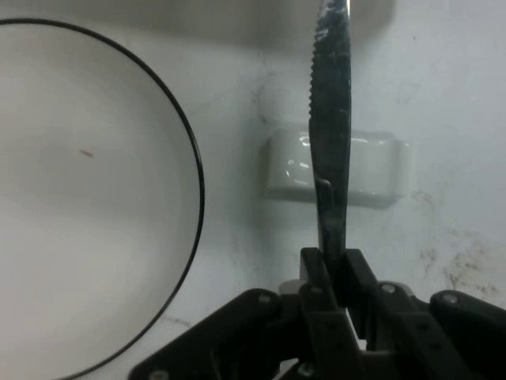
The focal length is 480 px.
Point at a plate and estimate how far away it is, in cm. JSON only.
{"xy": [103, 177], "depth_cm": 25.3}
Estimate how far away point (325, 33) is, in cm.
16.5
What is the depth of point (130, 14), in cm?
26.5
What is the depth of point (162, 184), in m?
0.252
